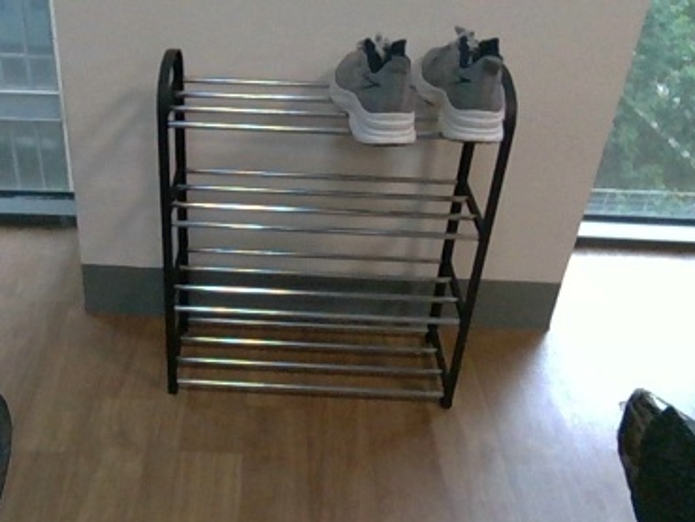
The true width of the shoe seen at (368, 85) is 12 centimeters.
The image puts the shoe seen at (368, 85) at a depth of 100 centimeters.
